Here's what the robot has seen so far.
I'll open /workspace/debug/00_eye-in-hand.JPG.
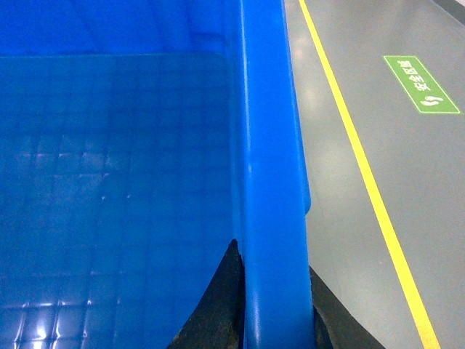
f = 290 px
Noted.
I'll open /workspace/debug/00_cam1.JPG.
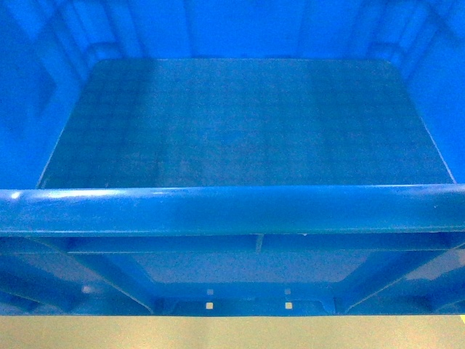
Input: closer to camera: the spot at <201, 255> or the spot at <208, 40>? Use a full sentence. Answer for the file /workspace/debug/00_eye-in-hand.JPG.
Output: Between the spot at <201, 255> and the spot at <208, 40>, the lens is nearest to the spot at <201, 255>.
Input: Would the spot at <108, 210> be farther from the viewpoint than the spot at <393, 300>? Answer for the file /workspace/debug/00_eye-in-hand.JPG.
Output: no
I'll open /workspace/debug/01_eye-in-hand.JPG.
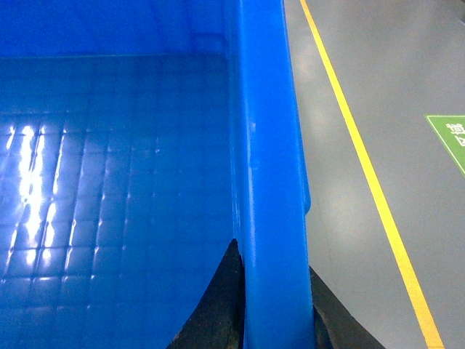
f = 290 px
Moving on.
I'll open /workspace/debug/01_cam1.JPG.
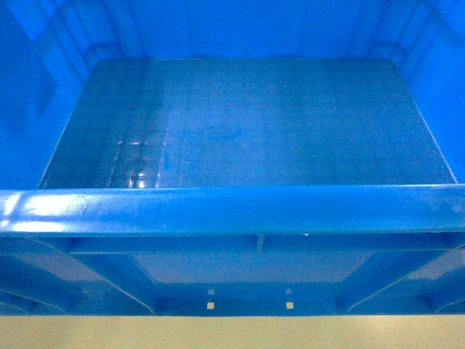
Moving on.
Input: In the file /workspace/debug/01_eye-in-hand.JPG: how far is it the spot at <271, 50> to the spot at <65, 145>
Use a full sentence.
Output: In the real scene, the spot at <271, 50> and the spot at <65, 145> are separated by 23.6 centimetres, point to point.
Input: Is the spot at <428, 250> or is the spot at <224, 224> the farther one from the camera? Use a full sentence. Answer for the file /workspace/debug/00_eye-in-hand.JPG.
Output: Between the spot at <428, 250> and the spot at <224, 224>, the greater distance from the camera belongs to the spot at <428, 250>.
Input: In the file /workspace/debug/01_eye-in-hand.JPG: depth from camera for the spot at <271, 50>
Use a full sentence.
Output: The distance between the lens and the spot at <271, 50> is 9.1 centimetres.
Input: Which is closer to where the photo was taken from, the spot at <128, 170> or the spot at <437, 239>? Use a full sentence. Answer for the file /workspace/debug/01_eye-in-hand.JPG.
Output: Checking the spot at <128, 170> against the spot at <437, 239>, the one with less depth is the spot at <128, 170>.
